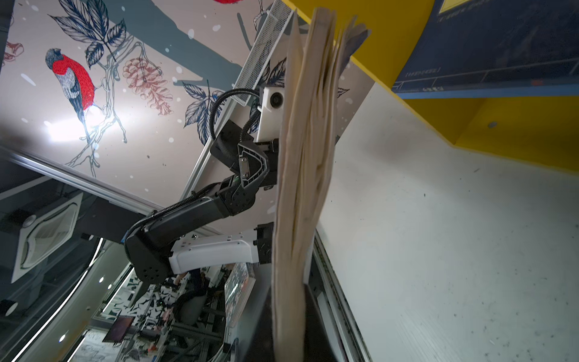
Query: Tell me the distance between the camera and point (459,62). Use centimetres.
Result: 19.3 cm.
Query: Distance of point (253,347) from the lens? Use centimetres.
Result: 6.1 cm.
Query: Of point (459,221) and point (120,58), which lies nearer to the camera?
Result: Point (459,221).
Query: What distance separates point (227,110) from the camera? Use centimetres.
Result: 65.4 cm.
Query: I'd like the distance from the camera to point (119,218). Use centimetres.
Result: 82.0 cm.
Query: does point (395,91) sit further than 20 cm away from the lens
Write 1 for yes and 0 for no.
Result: 1
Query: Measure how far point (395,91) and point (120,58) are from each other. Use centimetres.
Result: 75.3 cm.
